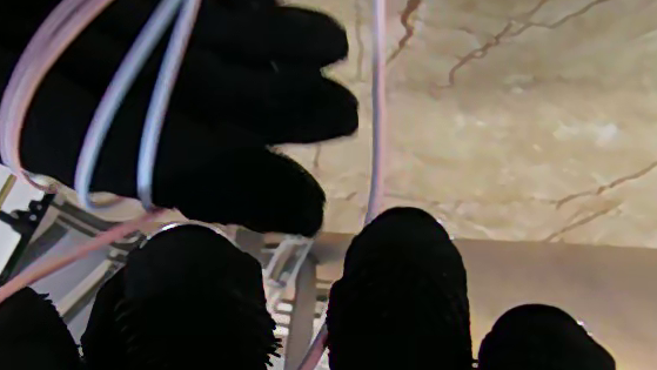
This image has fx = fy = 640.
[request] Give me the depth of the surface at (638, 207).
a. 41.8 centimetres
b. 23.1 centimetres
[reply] a. 41.8 centimetres
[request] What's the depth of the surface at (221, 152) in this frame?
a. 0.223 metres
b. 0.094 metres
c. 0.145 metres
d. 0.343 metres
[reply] c. 0.145 metres
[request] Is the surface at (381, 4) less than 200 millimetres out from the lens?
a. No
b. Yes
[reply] a. No
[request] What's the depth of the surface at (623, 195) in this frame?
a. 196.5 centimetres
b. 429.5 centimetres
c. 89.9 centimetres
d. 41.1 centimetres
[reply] d. 41.1 centimetres
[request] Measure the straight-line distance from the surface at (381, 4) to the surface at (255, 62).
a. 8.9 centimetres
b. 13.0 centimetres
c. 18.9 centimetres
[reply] c. 18.9 centimetres
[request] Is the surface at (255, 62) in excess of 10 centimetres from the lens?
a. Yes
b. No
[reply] a. Yes
